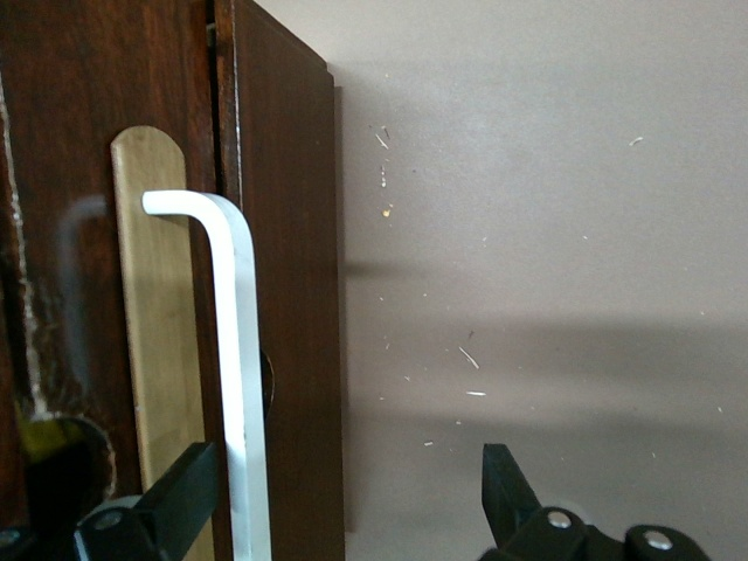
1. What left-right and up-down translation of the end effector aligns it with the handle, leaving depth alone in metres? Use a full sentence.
To center the handle on the tool axis, the gripper moves 0.035 meters to the left and 0.082 meters up.
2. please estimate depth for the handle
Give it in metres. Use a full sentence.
Seen from the camera, the handle lies at a depth of 0.137 meters.
